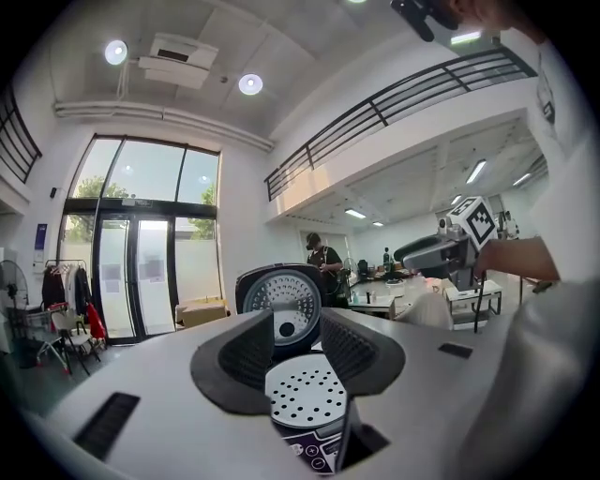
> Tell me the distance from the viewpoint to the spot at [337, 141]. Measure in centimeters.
Approximately 237.0 centimeters.
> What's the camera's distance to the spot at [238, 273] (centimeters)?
Approximately 291.8 centimeters.
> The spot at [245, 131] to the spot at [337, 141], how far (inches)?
Approximately 103.1 inches.
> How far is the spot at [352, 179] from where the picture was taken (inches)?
Approximately 84.4 inches.
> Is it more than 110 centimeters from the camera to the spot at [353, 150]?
Yes.
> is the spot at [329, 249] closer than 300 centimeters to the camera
Yes.
